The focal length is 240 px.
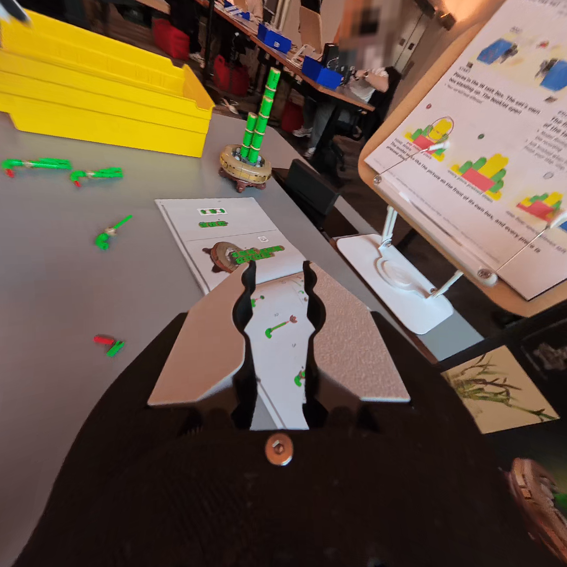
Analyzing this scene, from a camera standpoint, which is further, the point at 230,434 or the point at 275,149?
the point at 275,149

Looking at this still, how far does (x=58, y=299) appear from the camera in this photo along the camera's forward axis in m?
0.228

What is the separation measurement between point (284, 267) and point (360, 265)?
16.3 centimetres

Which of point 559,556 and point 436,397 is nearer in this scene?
point 436,397

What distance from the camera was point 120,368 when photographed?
211mm

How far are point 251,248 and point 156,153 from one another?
0.913 feet

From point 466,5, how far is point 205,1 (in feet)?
18.393

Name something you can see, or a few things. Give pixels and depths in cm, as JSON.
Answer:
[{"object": "elbow", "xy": [110, 233], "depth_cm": 28.5}, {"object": "white stand", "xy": [395, 276], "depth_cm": 45.0}, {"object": "open instruction booklet", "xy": [230, 227], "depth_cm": 38.5}, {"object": "tan pot", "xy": [245, 168], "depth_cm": 42.4}]

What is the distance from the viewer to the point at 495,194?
0.932 feet

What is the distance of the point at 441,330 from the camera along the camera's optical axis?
41.0 centimetres

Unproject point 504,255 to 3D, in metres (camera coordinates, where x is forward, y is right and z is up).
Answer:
(0.273, 0.254, 0.032)

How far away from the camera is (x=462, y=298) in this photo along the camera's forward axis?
2.013 metres

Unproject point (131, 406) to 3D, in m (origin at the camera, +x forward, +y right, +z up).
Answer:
(0.062, -0.040, -0.032)

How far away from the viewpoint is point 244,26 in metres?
2.484

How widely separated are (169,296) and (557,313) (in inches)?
14.55

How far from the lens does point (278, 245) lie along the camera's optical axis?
39.4 centimetres

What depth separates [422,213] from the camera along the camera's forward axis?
1.073ft

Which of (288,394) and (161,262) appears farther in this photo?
(161,262)
